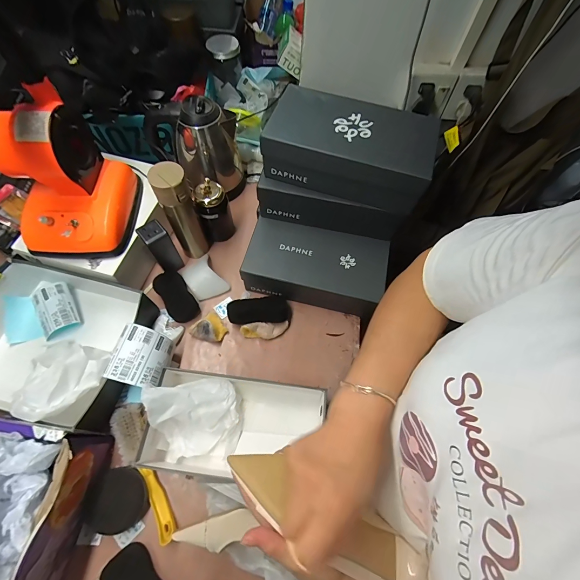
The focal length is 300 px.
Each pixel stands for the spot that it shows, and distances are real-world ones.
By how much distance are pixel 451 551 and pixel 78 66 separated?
1.03 m

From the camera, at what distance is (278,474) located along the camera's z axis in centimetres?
30.9

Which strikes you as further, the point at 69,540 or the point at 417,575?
the point at 69,540

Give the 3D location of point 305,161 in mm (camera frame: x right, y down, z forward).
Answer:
(28, -227, 535)

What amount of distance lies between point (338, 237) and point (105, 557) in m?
0.71

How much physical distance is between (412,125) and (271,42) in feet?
1.85

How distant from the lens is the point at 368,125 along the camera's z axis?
536 mm

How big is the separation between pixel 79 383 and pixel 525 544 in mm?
595

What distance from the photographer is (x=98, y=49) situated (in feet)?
2.50

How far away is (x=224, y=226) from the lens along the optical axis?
2.386ft

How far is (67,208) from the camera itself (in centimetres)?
56.0

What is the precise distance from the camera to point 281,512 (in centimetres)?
28.3

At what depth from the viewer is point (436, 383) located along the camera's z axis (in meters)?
0.25

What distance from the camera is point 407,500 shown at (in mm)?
287

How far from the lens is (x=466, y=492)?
8.48 inches

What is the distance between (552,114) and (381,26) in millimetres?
476

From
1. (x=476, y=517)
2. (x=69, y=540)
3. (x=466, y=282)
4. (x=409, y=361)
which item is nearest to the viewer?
(x=476, y=517)

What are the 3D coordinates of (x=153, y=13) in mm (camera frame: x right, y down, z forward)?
(-348, -704, 768)

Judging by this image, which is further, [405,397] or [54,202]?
[54,202]

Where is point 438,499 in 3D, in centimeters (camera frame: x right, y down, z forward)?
(11.5, 16.2, 23.4)

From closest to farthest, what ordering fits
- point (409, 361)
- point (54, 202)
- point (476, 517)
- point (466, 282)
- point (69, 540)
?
1. point (476, 517)
2. point (466, 282)
3. point (409, 361)
4. point (69, 540)
5. point (54, 202)

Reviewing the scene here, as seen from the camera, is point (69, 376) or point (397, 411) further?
point (69, 376)

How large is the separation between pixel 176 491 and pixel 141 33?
104.5 centimetres
